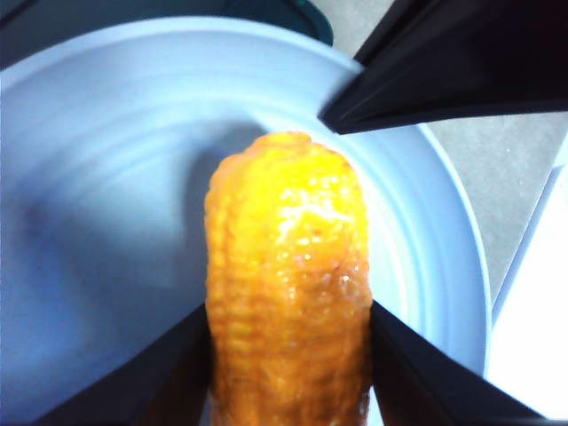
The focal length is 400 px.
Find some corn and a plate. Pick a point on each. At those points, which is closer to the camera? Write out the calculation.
Corn: pixel (288, 301), depth ~ 9.2 cm
Plate: pixel (122, 115), depth ~ 11.5 cm
Comparison: 9.2 < 11.5
Answer: corn
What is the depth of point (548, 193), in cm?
37.8
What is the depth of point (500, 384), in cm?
31.5
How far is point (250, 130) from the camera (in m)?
0.140
